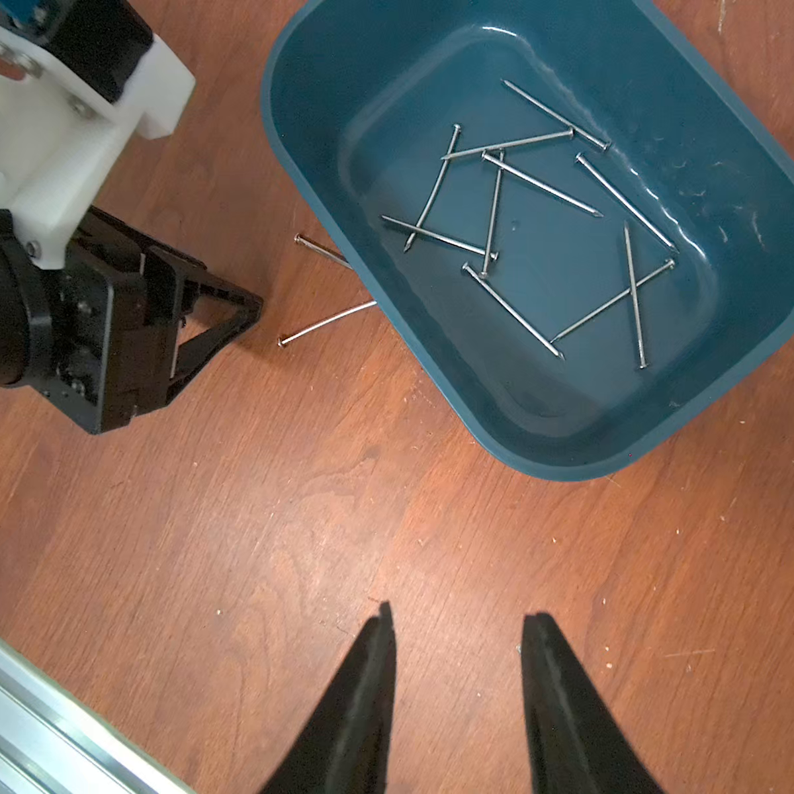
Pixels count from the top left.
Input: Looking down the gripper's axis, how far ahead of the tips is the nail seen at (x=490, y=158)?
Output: 8.6 inches
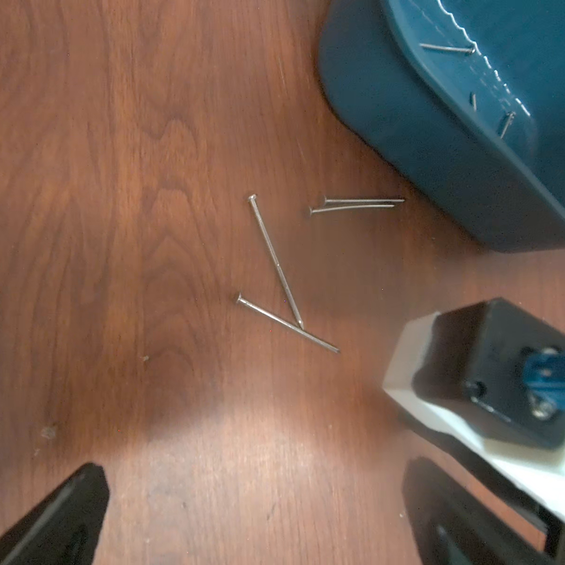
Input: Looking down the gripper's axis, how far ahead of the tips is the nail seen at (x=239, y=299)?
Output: 3.2 inches
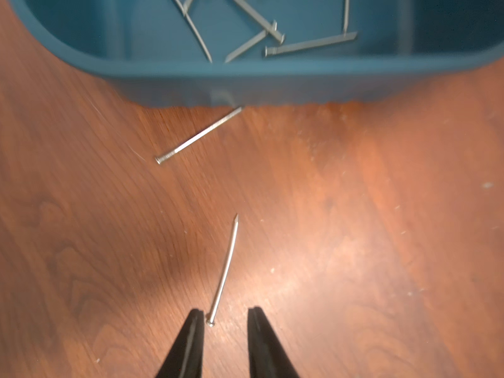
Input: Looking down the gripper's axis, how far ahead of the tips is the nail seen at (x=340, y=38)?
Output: 4.8 inches
